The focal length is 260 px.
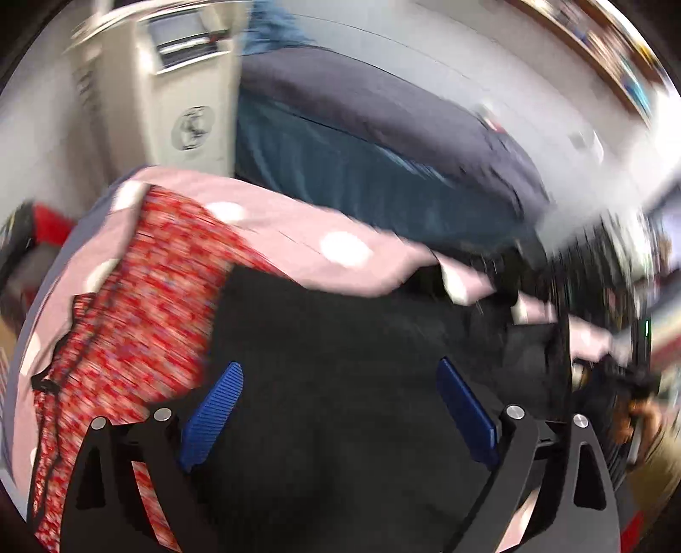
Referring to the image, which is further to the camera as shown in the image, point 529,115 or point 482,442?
point 529,115

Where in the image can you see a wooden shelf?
[600,69]

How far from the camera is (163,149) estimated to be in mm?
528

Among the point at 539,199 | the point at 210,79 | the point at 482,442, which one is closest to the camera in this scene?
the point at 482,442

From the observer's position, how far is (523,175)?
737 mm

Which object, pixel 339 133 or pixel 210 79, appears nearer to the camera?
pixel 210 79

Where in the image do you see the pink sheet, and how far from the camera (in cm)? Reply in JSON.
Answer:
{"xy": [280, 225], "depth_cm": 35.1}

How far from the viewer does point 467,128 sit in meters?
0.838

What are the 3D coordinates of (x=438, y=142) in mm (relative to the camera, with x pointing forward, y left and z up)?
(752, -339, 494)

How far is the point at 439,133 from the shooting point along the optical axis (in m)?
0.751

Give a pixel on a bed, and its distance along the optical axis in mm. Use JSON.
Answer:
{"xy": [383, 141], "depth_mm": 842}

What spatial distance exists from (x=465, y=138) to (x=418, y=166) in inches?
8.77

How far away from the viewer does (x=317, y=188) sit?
1.182 meters

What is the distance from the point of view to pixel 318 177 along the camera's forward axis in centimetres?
112.0

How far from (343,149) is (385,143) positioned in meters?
0.185

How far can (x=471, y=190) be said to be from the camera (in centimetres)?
81.8

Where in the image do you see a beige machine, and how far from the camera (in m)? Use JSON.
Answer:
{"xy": [183, 98], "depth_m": 0.474}

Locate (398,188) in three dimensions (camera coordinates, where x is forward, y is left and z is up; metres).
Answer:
(0.977, -0.235, 0.393)

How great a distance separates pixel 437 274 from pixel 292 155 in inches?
39.91

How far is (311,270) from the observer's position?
32.6 centimetres

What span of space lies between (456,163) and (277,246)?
29.63 inches
